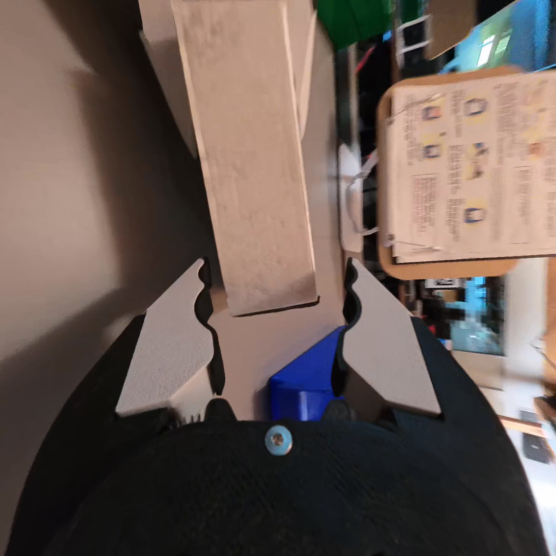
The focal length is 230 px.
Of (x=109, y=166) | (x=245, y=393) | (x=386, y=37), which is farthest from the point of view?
(x=386, y=37)

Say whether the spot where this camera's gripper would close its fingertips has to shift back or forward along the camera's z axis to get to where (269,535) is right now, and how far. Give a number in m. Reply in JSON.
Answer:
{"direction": "back", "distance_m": 0.114}

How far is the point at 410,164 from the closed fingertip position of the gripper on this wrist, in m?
0.381

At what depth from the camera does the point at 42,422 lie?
0.380 ft

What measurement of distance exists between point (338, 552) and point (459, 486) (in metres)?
0.027

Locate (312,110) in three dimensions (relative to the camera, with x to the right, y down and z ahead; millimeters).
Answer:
(58, -278, 387)

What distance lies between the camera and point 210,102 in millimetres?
110

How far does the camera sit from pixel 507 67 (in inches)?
14.88

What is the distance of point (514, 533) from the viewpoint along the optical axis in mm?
41

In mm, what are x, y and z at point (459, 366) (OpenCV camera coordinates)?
(54, 27, 70)

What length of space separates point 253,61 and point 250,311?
122mm

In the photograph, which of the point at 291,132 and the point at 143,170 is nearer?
the point at 291,132

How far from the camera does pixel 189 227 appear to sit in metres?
0.188

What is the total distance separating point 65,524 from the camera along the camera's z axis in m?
0.041

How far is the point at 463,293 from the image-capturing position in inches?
163.84

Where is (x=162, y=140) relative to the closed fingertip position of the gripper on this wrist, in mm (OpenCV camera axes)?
(-84, -85, 17)

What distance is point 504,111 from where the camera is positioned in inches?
15.06

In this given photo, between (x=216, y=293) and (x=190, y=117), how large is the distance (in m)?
0.132

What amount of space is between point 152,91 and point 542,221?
0.583 metres

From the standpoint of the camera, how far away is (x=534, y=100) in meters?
0.378

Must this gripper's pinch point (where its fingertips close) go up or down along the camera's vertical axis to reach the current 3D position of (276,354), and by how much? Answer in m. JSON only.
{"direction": "down", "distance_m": 0.109}

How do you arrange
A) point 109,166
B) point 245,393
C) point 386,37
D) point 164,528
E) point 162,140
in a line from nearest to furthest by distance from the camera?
point 164,528, point 109,166, point 162,140, point 245,393, point 386,37

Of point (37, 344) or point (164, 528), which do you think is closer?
point (164, 528)

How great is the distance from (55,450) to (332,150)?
523mm

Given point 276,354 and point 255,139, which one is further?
point 276,354

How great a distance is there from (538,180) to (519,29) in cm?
717.5

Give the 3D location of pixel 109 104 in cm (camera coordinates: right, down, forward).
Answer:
(-10.2, -10.6, 14.2)
